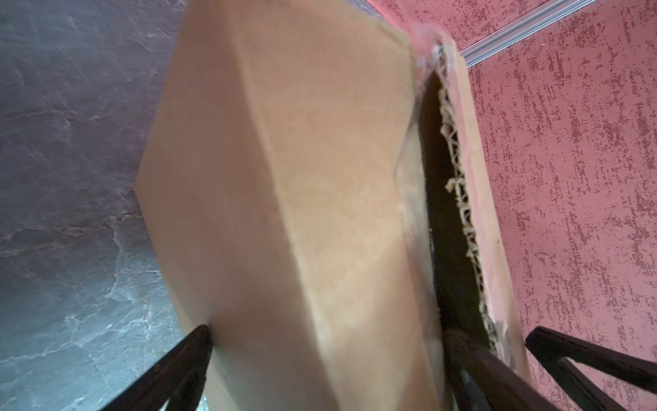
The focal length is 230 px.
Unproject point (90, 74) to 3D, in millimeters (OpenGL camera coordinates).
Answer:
(-149, 76, -146)

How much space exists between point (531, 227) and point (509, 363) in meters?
0.613

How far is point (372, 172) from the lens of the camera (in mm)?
61

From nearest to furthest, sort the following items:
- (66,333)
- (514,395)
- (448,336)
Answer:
1. (514,395)
2. (448,336)
3. (66,333)

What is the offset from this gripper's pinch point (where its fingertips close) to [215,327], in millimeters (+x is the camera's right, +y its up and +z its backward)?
(-45, 3, -1)

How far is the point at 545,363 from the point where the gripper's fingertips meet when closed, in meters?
0.129

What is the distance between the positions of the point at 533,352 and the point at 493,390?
0.322ft

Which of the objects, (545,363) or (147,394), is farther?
(545,363)

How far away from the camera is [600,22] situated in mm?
457

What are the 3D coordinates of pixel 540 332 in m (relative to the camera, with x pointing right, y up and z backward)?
(0.117, -0.065, -0.126)

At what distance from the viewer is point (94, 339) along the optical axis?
0.431 ft

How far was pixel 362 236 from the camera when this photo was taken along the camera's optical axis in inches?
2.30

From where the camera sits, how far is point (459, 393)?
0.271 ft

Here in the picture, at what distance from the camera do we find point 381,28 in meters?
0.064

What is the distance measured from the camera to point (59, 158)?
0.132 meters

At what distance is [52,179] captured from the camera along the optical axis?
0.129 m

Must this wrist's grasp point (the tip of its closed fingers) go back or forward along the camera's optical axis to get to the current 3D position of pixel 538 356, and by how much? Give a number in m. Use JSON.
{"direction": "forward", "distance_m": 0.034}

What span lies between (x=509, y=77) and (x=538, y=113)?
0.108m

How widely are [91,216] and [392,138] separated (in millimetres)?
175

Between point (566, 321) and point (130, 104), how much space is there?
0.798 m

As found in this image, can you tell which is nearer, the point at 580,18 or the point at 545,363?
the point at 545,363

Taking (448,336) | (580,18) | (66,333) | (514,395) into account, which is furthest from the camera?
(580,18)

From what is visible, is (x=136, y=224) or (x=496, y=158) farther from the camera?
(x=496, y=158)

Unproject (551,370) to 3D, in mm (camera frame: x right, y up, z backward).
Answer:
(122, -85, -125)

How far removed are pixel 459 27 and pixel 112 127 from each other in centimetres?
66.3

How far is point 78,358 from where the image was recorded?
126 mm

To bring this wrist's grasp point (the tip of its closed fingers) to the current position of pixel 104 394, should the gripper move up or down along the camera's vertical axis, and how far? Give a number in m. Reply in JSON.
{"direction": "down", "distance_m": 0.050}
